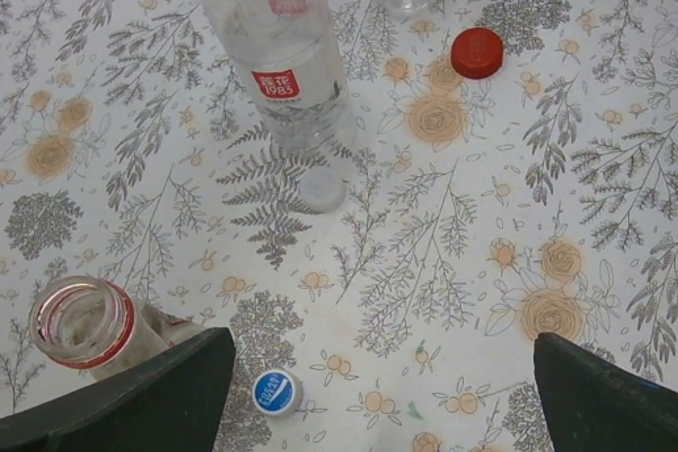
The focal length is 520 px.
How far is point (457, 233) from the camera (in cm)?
36.3
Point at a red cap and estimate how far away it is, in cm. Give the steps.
Pixel: (477, 49)
Endpoints: (451, 53), (502, 53)
Apparent span = 502 - 451 = 51 px
True span ≈ 3.9 cm
Distance = focal length · true span / apparent span = 520 · 3.9 / 51 = 39.8 cm
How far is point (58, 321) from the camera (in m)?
0.221
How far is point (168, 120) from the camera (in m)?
0.416
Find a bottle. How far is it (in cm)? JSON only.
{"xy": [267, 9], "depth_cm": 26.3}
